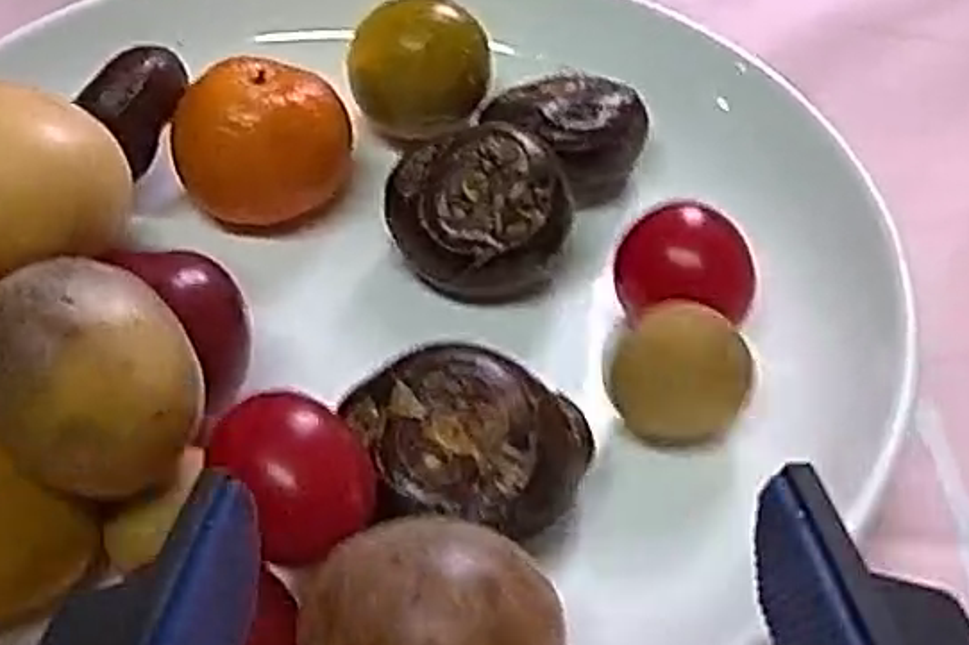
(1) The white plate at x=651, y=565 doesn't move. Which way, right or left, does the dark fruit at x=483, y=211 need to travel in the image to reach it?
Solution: right
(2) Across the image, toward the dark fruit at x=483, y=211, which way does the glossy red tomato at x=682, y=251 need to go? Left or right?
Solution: left
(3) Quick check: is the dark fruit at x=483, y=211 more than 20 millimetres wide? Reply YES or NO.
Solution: YES
